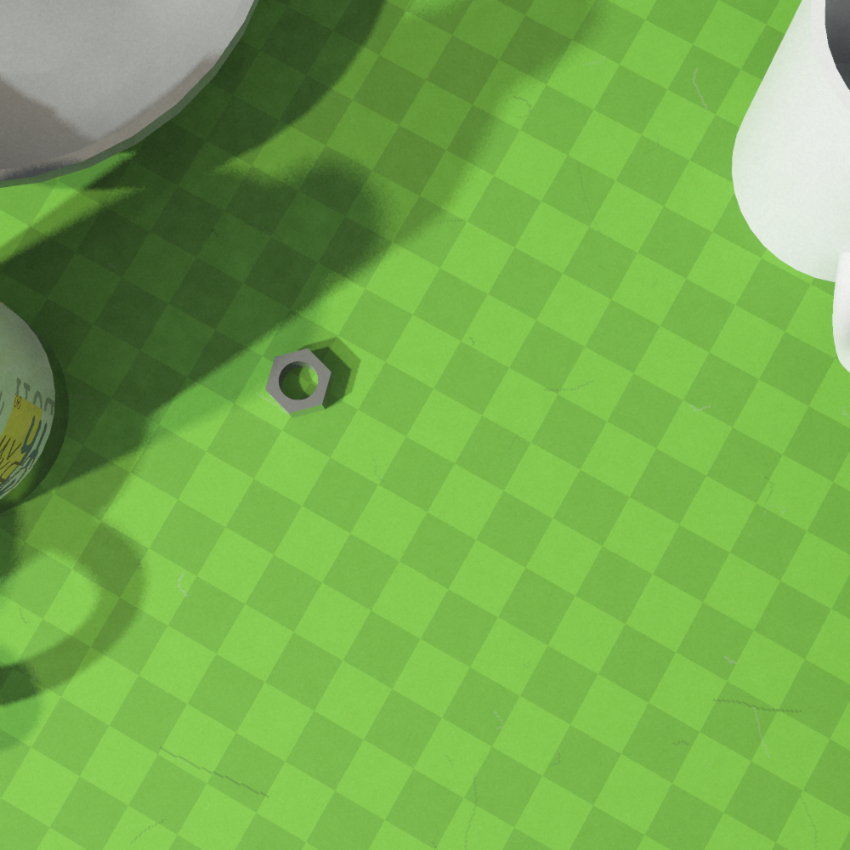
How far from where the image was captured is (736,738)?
412 mm

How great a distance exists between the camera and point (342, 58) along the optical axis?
44.4 cm

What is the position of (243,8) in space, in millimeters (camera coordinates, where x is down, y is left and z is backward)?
(-105, 46, -394)

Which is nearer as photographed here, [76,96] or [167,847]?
[167,847]

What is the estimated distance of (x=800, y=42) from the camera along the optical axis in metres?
0.345

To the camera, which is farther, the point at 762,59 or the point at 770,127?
the point at 762,59

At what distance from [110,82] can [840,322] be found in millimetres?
211

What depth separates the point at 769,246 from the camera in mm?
430

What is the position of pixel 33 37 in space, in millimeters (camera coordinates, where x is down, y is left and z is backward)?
(-110, 112, -444)

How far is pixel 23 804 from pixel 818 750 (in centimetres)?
21.1

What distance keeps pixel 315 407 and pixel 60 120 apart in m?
0.108

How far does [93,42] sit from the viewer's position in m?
0.443

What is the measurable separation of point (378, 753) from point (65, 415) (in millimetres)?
125

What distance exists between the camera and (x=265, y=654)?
0.419 m

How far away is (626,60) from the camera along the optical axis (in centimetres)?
44.2

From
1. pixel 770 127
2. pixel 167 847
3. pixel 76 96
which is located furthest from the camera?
pixel 76 96

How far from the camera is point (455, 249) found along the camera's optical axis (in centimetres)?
43.5

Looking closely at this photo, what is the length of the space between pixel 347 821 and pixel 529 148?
19.1 cm

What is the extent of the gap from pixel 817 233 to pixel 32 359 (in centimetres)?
20.3

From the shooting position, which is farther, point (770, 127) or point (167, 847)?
point (167, 847)

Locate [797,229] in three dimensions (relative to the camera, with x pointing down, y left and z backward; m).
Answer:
(-0.051, -0.097, -0.404)

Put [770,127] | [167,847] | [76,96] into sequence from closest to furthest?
[770,127]
[167,847]
[76,96]

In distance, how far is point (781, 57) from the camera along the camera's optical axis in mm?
368
